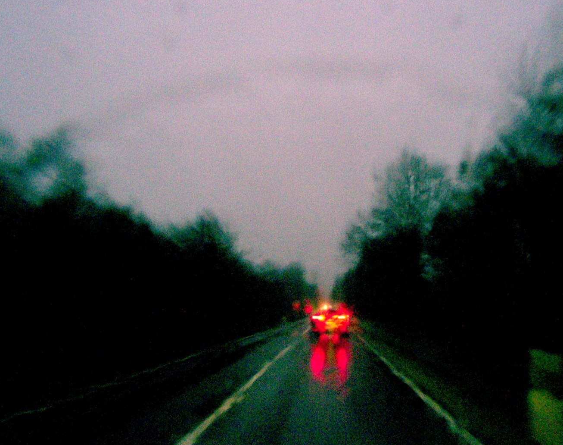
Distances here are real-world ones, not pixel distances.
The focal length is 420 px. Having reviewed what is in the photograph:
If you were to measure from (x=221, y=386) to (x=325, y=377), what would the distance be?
11707 millimetres

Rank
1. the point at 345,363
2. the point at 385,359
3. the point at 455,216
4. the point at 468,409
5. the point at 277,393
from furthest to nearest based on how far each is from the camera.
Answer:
the point at 455,216, the point at 345,363, the point at 385,359, the point at 277,393, the point at 468,409

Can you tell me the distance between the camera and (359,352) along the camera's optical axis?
18.8 meters

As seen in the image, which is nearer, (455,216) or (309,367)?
(309,367)

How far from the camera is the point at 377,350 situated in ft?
45.3

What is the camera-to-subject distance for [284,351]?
14.6m

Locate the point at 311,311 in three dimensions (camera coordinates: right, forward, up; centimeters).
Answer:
(144, 1974, -422)

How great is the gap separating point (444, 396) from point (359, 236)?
35.1 metres

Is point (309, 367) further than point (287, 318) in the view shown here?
No

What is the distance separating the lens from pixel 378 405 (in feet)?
19.9

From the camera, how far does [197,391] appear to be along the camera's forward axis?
7.68 metres

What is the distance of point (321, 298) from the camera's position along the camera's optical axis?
65.1 ft

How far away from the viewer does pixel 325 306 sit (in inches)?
782

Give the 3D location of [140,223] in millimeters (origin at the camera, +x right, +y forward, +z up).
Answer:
(-8263, 26125, -165)

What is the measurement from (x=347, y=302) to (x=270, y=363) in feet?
29.2

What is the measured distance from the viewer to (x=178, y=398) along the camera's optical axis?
277 inches

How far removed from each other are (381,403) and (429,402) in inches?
31.0

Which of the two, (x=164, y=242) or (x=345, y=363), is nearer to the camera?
(x=345, y=363)

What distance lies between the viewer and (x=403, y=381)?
8.13 meters

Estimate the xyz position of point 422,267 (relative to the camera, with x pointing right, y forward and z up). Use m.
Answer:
(14.47, 41.72, -4.37)

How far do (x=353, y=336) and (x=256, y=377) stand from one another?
36.8 feet

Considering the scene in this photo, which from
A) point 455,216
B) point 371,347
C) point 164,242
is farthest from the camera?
point 164,242

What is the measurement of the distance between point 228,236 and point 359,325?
26.5 m
